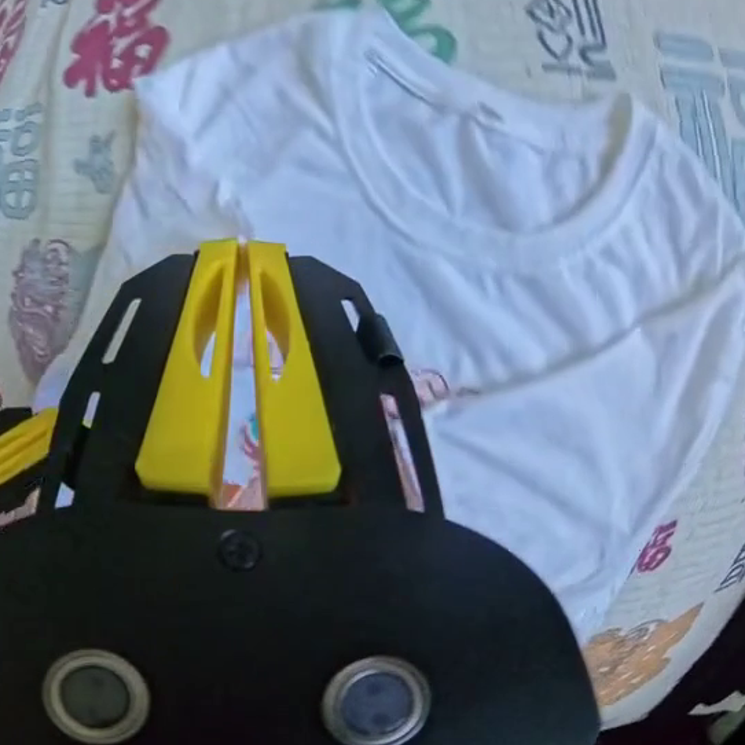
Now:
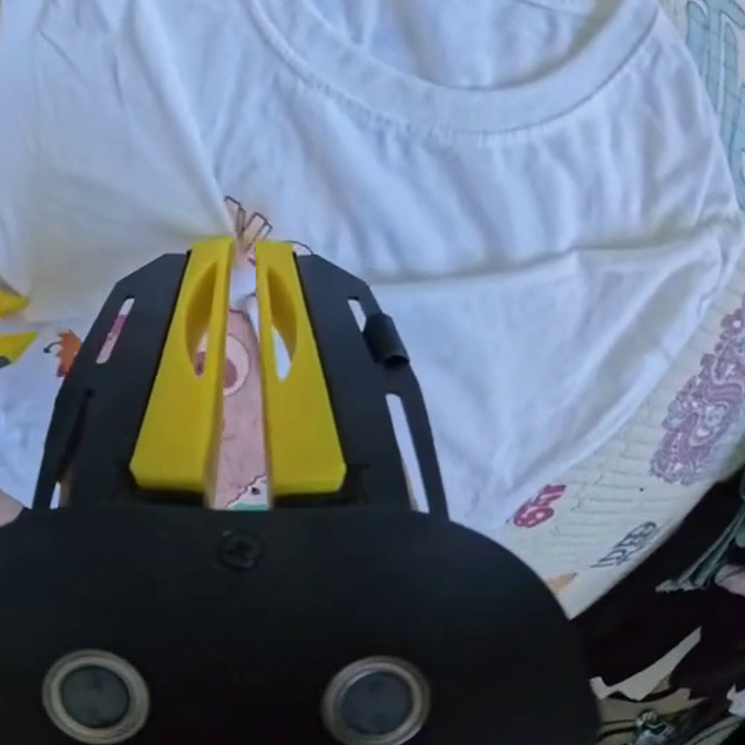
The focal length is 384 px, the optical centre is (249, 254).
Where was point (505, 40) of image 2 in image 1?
[554, 188]
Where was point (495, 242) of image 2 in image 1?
[577, 336]
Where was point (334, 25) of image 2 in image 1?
[433, 201]
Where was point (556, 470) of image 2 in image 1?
[662, 508]
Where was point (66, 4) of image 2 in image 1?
[204, 196]
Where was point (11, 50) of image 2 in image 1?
[150, 232]
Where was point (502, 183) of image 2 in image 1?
[573, 292]
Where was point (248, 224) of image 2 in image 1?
hidden
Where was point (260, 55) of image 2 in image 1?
[381, 232]
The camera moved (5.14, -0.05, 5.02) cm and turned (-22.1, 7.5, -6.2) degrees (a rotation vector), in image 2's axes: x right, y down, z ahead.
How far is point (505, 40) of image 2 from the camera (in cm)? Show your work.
Same point in image 1: (554, 188)
Lens distortion: too large to triangulate
Depth: about 12.6 cm
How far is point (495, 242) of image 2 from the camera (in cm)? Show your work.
Same point in image 1: (577, 336)
Lens distortion: too large to triangulate
Depth: about 15.3 cm
